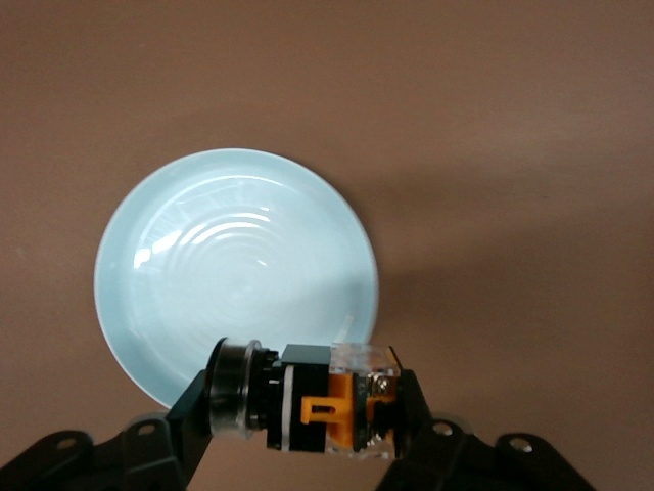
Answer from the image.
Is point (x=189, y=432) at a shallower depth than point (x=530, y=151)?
yes

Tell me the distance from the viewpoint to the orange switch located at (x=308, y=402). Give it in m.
0.126

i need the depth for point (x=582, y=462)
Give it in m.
0.296

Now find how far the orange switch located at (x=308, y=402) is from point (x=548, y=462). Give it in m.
0.068

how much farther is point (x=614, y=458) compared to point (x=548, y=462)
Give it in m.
0.199

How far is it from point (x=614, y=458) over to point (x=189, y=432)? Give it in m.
0.326

